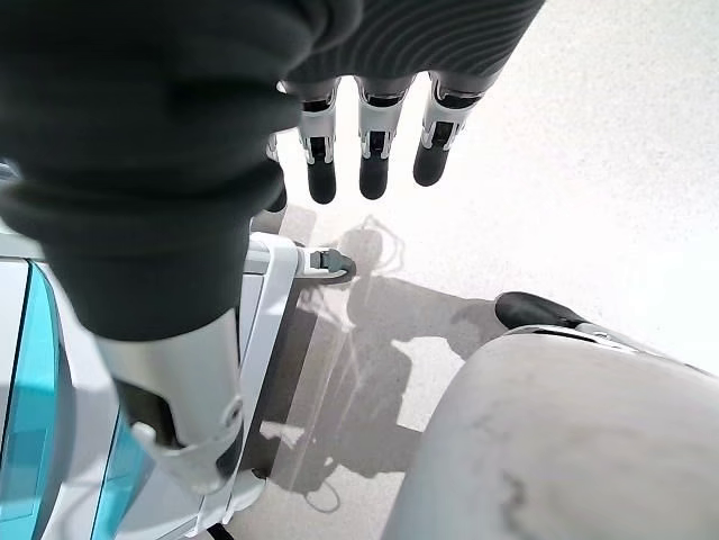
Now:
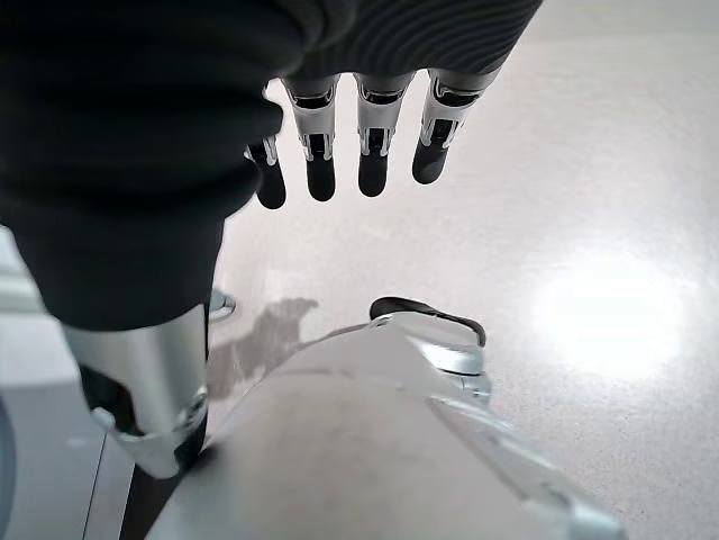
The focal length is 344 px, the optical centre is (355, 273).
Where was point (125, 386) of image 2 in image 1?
on the gripper
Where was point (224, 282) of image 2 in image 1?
[342, 237]
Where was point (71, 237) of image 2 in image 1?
on the gripper
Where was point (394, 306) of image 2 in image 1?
[524, 301]
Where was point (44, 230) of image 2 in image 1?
on the gripper
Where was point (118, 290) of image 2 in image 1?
on the gripper
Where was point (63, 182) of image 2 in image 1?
on the gripper
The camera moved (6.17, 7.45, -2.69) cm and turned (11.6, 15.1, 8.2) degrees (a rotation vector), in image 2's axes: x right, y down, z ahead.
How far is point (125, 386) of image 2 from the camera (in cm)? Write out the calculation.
In image 1: it moves with the camera, so can't triangulate
Depth by eye ≈ 5.7 cm
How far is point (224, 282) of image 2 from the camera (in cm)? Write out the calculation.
In image 1: (342, 237)
Lens distortion: small
With the camera's turn undone = (342, 237) rotated by (-11.6, -15.1, -8.2) degrees = (248, 316)
Shift in y = 316 - 282 = 34 px
Pixels from centre = 316 - 273 = 43 px
Depth = (focal length · move down - pixels from centre · move ahead) / shift = (344 · 7.45 - 43 · (-2.69)) / 34 = (2562.8 - (-115.67)) / 34 = 2678.47 / 34 = 78.8 cm
